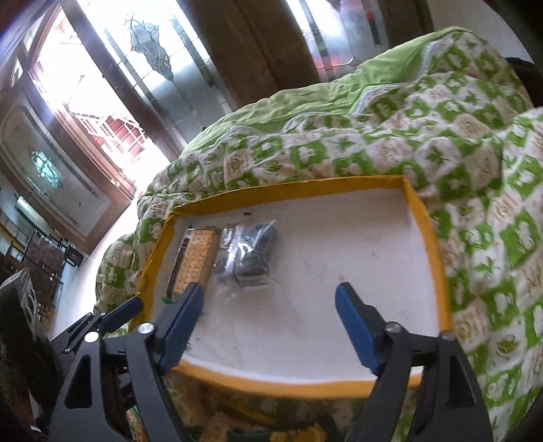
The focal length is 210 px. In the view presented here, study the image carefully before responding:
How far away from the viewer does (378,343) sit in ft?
0.21

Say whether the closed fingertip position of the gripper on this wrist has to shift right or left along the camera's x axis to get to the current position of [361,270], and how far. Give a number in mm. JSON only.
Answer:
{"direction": "right", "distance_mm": 83}

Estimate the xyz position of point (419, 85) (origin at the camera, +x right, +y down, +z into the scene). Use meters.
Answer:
(0.243, -0.232, 0.211)

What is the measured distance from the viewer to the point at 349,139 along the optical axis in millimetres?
229

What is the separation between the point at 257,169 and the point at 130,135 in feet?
13.27

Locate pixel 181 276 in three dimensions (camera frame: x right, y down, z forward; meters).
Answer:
(-0.102, 0.055, 0.219)

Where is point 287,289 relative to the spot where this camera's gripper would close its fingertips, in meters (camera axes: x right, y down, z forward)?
(0.015, 0.022, 0.064)

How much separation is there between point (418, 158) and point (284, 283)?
0.637ft

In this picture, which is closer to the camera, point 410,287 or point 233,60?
point 410,287

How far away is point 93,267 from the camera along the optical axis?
1.34 meters

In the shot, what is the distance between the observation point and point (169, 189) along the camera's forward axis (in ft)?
1.15

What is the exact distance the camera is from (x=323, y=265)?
0.627 ft

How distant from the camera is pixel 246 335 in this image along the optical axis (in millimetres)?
182

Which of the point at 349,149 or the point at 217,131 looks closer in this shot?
the point at 349,149

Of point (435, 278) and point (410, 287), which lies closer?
point (435, 278)

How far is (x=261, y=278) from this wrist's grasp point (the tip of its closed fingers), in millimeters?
59

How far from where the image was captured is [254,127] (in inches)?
14.08

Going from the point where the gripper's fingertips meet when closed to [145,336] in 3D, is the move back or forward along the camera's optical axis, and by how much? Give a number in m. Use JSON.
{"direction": "back", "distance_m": 0.067}

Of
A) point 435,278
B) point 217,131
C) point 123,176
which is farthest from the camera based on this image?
point 123,176

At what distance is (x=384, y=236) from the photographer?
18.0 cm

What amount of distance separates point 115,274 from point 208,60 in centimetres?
95.0

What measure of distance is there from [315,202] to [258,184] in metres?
0.08

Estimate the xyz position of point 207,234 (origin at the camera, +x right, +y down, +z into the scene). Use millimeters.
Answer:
(-74, 7, 241)

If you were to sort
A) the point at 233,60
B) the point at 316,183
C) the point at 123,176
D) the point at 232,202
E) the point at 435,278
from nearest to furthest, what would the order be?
the point at 435,278 < the point at 316,183 < the point at 232,202 < the point at 233,60 < the point at 123,176

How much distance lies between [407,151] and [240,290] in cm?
22.9

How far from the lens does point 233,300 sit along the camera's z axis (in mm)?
205

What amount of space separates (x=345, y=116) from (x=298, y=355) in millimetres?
347
